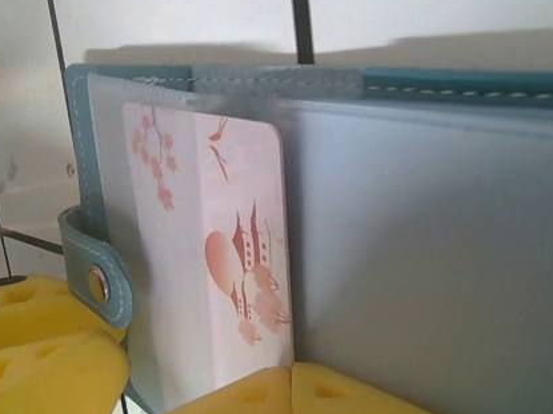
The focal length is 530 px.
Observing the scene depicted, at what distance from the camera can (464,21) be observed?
0.228 feet

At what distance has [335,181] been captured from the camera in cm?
7.6

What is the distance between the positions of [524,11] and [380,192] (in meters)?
0.03

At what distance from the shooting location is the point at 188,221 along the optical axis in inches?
4.10

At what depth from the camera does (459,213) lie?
0.06m

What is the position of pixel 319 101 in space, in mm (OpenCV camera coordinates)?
(6, -15, 77)

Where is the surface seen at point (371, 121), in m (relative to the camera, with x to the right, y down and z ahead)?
(0.013, -0.011, 0.070)

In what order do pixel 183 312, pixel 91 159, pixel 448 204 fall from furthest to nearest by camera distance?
pixel 91 159 > pixel 183 312 > pixel 448 204

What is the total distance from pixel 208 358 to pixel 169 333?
0.02 meters

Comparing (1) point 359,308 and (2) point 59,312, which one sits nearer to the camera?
(1) point 359,308

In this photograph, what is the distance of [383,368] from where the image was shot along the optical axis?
7.8 centimetres

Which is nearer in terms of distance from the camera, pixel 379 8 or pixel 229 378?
pixel 379 8

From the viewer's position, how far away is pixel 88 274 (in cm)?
13.2

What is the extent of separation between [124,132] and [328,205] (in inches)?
2.42

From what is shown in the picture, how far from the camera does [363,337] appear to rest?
79 mm

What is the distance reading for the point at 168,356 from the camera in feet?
0.42

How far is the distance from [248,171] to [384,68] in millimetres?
27

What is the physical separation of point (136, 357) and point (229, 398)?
7.7 cm

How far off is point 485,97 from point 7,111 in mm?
189

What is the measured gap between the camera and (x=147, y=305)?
0.13m

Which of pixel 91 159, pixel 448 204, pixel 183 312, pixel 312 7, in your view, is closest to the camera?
pixel 448 204

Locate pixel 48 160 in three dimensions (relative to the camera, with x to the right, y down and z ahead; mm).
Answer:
(-79, -16, 183)

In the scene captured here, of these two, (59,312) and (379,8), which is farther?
(59,312)
